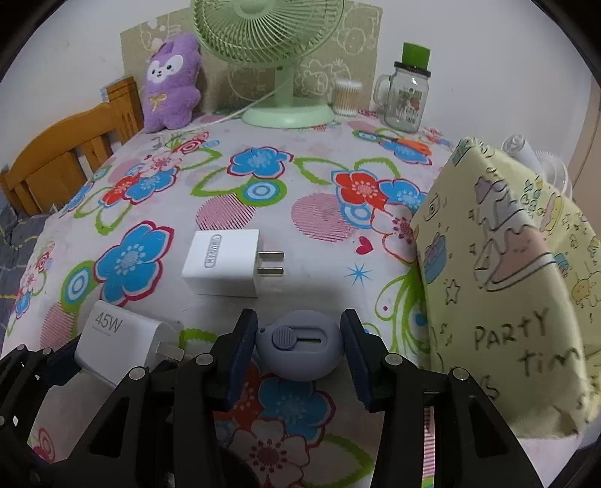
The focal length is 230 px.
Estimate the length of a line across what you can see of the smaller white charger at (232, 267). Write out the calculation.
True size ≈ 4.3 cm
Edge pixels: (232, 297), (233, 229)
Size in the image = √((233 - 232)² + (297 - 229)²) = 68 px
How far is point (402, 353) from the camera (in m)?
0.122
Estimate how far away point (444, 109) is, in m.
0.428
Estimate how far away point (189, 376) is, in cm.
6.5
